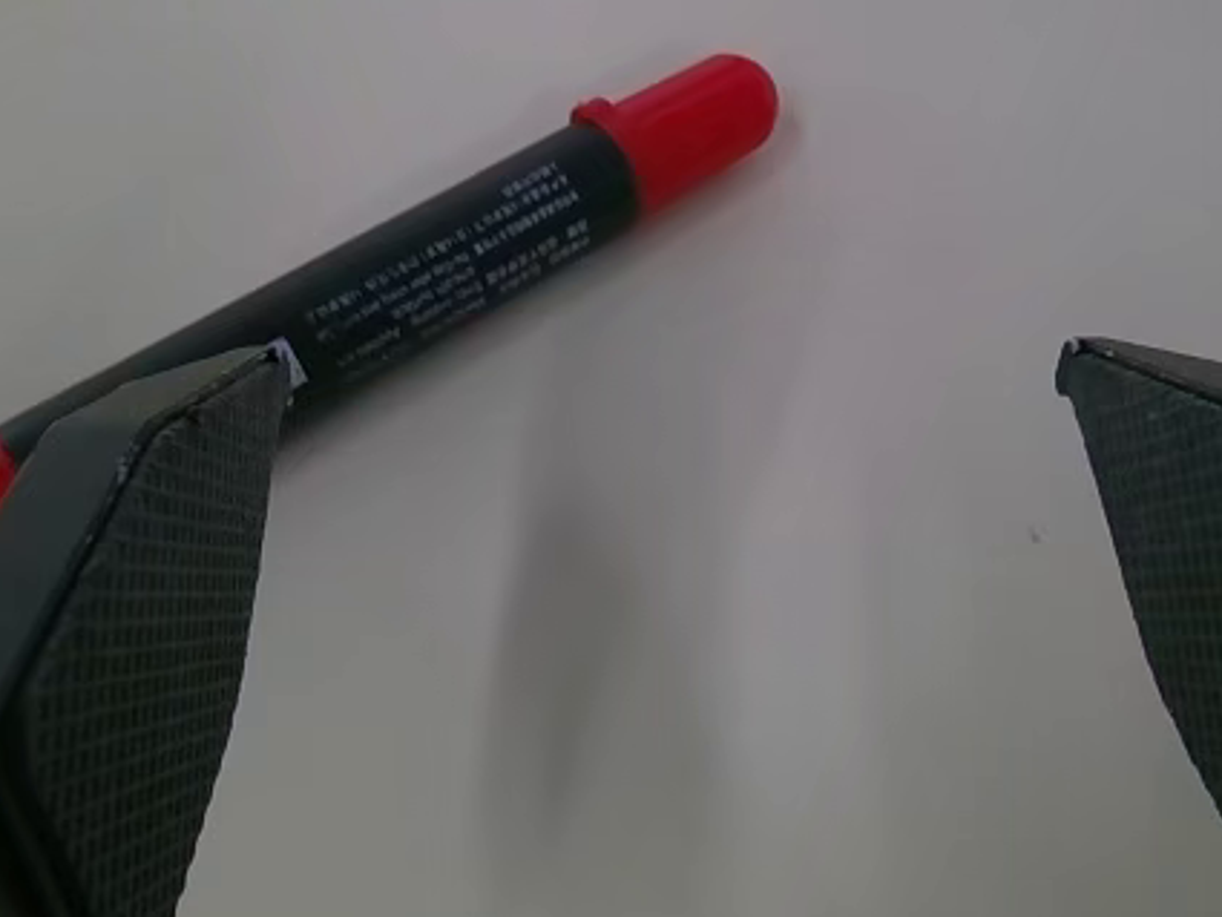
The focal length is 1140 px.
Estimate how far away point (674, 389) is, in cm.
15.7
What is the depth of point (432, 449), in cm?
14.9
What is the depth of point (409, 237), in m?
0.155
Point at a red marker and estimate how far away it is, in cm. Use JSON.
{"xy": [452, 257], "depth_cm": 15.6}
